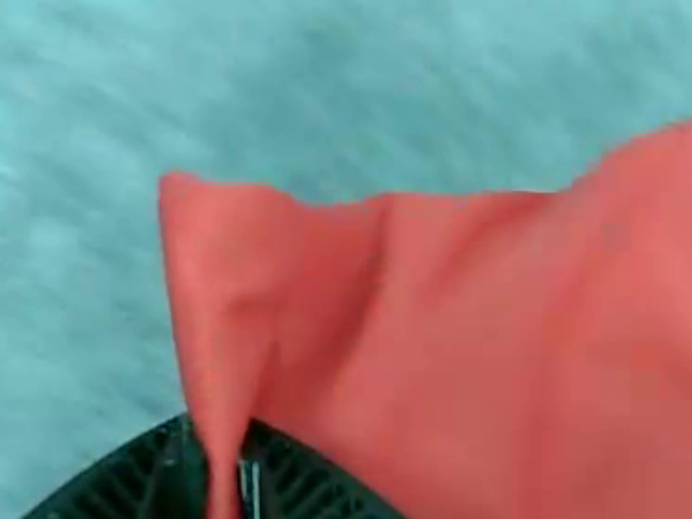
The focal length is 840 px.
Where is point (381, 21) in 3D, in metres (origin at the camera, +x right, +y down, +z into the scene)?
(0.010, -0.073, 0.266)

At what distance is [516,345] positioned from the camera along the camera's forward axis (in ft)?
0.581

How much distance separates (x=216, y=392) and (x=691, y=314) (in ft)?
0.366

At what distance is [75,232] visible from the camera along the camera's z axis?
0.752 ft

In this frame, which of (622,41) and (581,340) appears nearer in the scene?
(581,340)

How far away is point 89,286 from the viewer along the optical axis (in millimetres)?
229

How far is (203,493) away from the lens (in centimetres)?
11.8

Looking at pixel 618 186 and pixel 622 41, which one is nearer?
pixel 618 186

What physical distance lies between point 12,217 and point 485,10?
16.0 centimetres

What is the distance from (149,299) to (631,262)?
12.5 cm

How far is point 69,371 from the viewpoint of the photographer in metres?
0.225

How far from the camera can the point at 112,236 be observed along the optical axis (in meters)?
0.232

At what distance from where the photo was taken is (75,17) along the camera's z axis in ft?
0.768

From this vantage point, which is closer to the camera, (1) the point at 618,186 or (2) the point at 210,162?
(1) the point at 618,186

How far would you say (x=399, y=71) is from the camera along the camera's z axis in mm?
266

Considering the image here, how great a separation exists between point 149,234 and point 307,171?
0.051 m

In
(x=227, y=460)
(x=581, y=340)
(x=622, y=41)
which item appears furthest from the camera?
(x=622, y=41)

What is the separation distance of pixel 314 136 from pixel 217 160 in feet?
0.101

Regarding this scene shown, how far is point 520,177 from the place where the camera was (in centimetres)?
27.8

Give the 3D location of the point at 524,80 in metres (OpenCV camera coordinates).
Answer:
(0.056, -0.057, 0.281)

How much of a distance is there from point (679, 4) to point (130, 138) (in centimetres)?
19.2

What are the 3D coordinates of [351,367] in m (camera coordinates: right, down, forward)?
(0.001, 0.021, 0.161)

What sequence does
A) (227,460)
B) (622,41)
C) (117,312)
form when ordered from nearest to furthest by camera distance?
(227,460)
(117,312)
(622,41)
